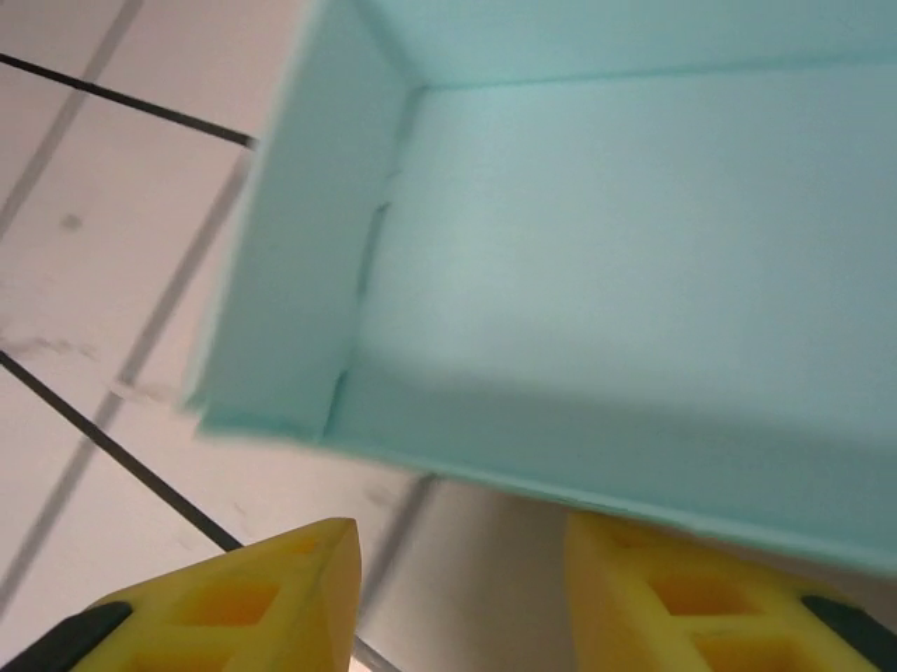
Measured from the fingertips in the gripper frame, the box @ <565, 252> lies 1.0 inches to the right, 1.4 inches up and 2.1 inches forward.
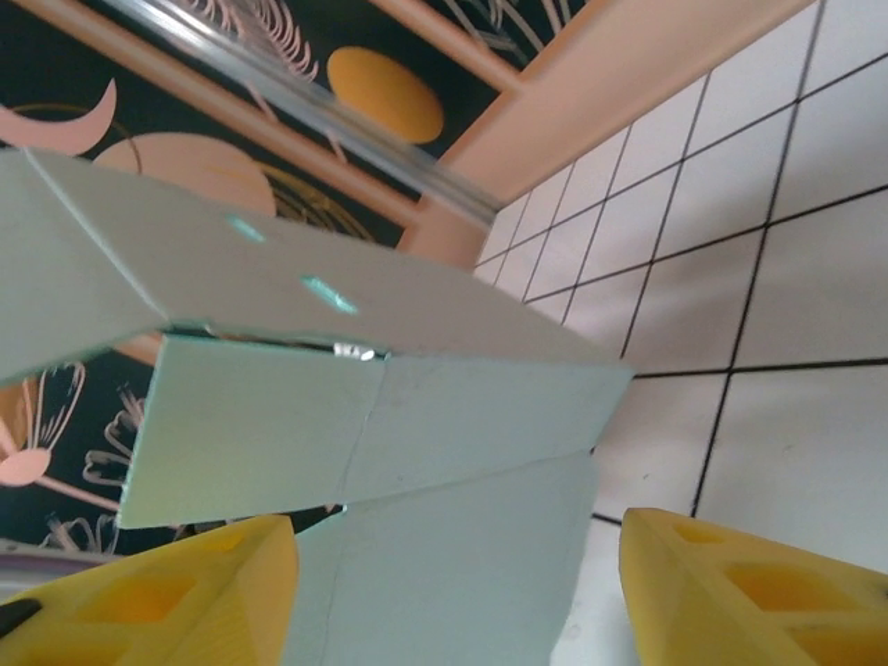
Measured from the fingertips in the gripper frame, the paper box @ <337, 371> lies 0.9 inches to the left, 0.7 inches up and 1.0 inches forward.
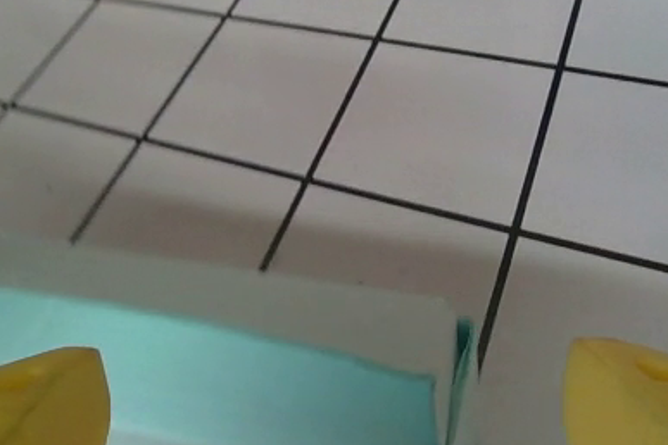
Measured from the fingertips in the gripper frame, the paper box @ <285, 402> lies 0.4 inches to the left, 2.0 inches down and 1.6 inches forward.
